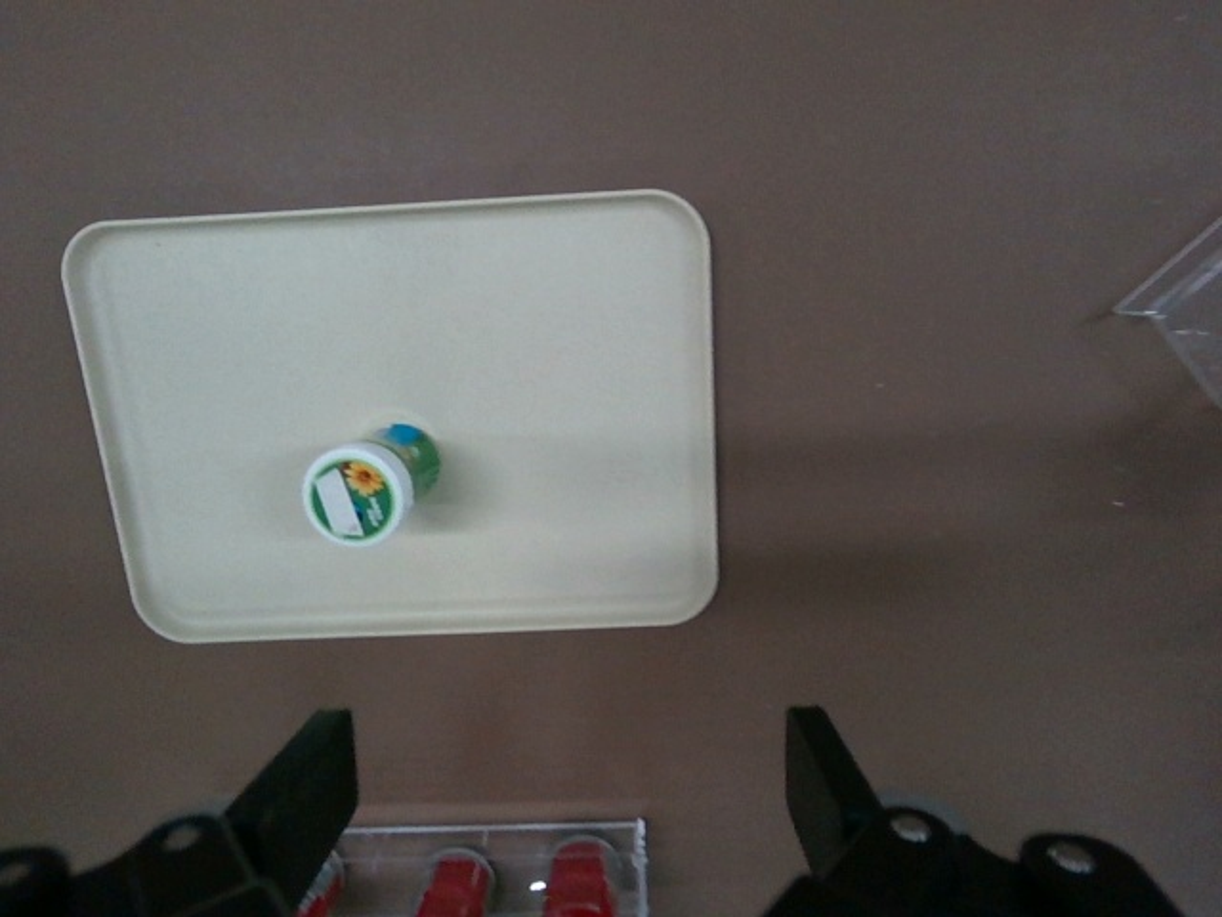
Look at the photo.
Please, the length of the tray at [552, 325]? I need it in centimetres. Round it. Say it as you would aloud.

Thirty-eight centimetres.

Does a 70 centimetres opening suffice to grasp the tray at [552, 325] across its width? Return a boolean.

True

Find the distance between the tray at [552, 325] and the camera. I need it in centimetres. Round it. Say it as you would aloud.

Forty-four centimetres.

